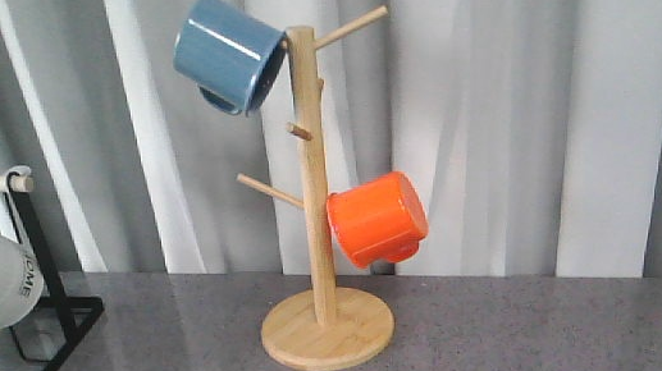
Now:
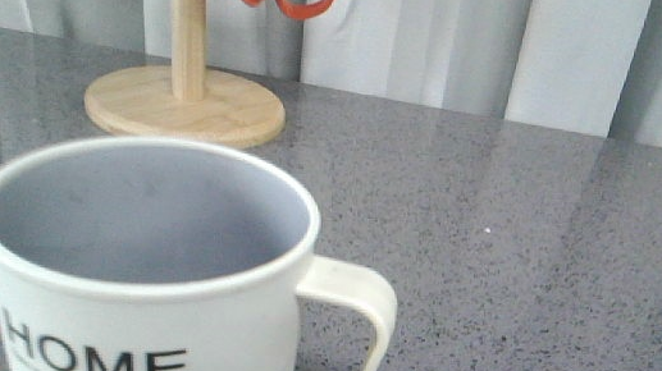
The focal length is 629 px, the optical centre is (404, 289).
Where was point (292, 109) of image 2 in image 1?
[396, 307]
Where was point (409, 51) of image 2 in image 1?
[474, 243]
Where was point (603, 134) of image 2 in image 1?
[639, 274]
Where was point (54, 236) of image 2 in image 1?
out of view
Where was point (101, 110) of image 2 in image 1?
[277, 349]
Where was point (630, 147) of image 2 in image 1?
out of view
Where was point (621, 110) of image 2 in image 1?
[650, 254]
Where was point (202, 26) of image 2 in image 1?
[333, 279]
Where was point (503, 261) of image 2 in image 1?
out of view
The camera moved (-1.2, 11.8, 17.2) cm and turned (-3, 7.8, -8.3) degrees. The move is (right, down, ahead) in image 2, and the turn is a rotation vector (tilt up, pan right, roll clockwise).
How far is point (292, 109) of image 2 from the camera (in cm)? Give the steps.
Same point in image 1: (396, 307)
Lens distortion: small
With the camera's turn undone = (396, 307) rotated by (3, -7.8, 8.3) degrees = (310, 267)
Disparity in y = 267 − 109 = 158 px
Pixels from centre = 267 − 289 = -22 px
Depth = (focal length × move down − pixels from centre × move ahead) / disparity = (629 × 11.8 − (-22) × 17.2) / 158 = (7422.2 − (-378.4)) / 158 = 7800.6 / 158 = 49.4 cm
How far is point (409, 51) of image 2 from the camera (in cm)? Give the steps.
Same point in image 1: (474, 243)
Lens distortion: small
With the camera's turn undone = (474, 243) rotated by (3, -7.8, 8.3) degrees = (397, 215)
Disparity in y = 215 − 51 = 164 px
Pixels from centre = 215 − 289 = -74 px
Depth = (focal length × move down − pixels from centre × move ahead) / disparity = (629 × 11.8 − (-74) × 17.2) / 164 = (7422.2 − (-1272.8)) / 164 = 8695 / 164 = 53.0 cm
